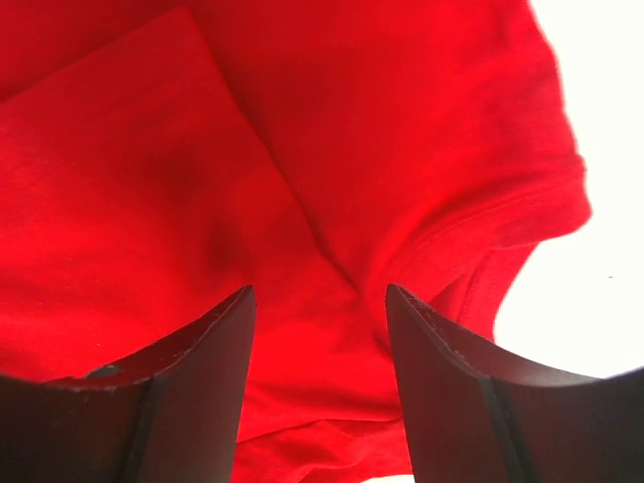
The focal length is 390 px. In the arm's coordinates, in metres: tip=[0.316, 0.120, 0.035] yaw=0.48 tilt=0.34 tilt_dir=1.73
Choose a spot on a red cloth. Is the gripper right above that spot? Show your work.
Red cloth: pixel (318, 153)
Spot straight below the gripper: (315, 269)
Error right in the image ≈ 0.003 m
Error up in the image ≈ 0.048 m
Image right, in the arm's axes = (cos(yaw), sin(yaw)) = (cos(0.48), sin(0.48)) = (0.887, 0.462)
Image up, in the arm's axes = (-sin(yaw), cos(yaw)) = (-0.462, 0.887)
Move = error right × image right + error up × image up = 0.003 × (0.887, 0.462) + 0.048 × (-0.462, 0.887) = (-0.020, 0.044) m
Goal = tip + move = (0.316, 0.120) + (-0.020, 0.044) = (0.296, 0.164) m
Distance to move = √((-0.020)² + 0.044²) = 0.048 m
Lined up (within 0.02 m)? 0.048 ≥ 0.02, so no
